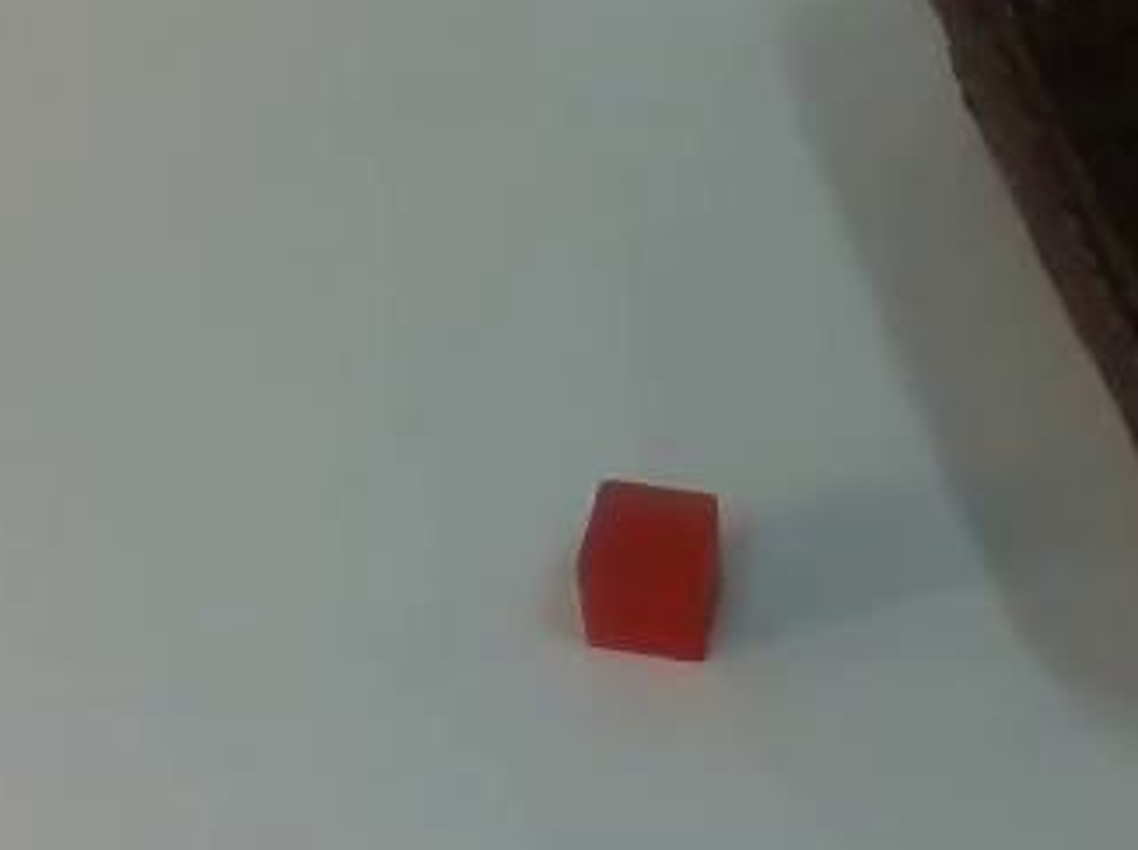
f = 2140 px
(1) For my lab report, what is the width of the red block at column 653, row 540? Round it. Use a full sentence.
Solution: The breadth of the red block at column 653, row 540 is about 3 cm.
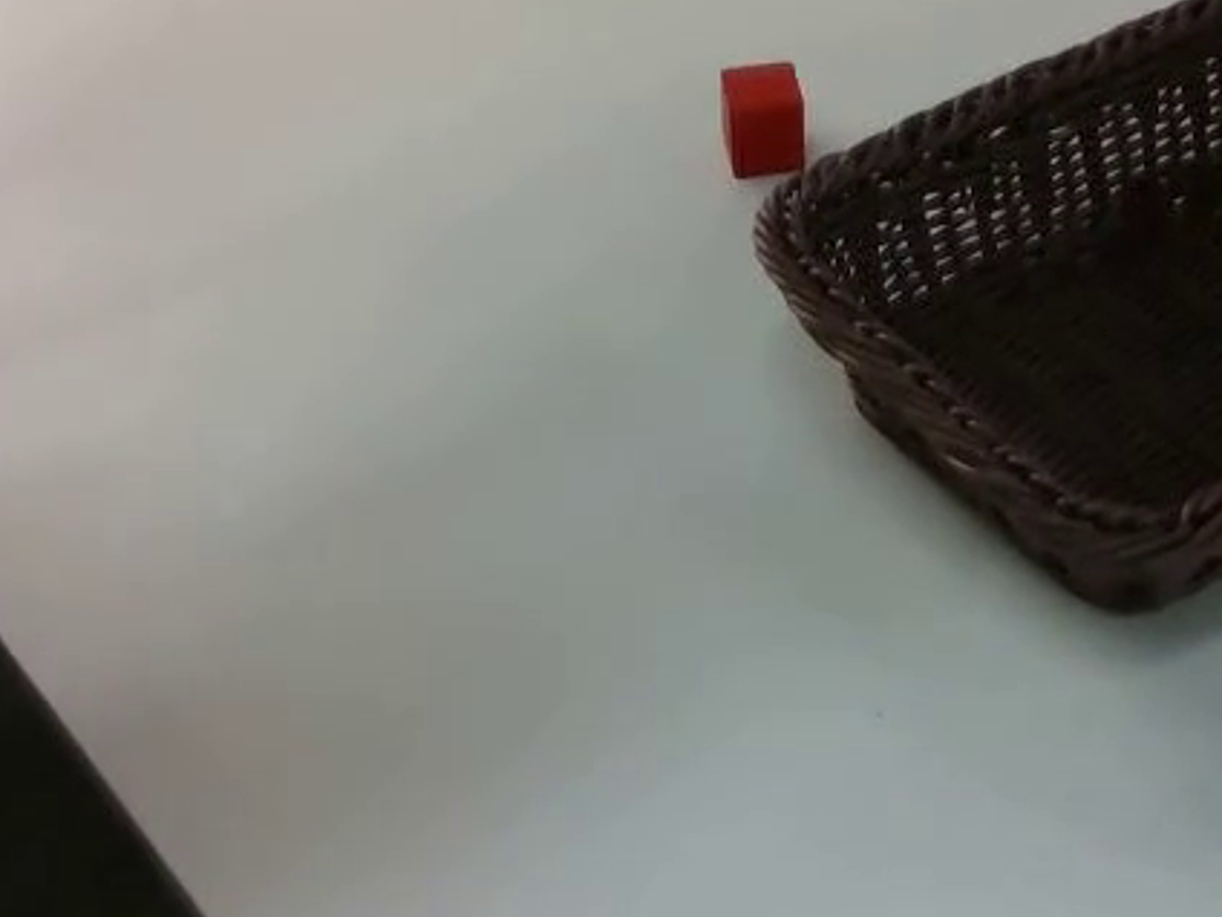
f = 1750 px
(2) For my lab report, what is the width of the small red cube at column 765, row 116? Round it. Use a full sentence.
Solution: The breadth of the small red cube at column 765, row 116 is about 3 cm.
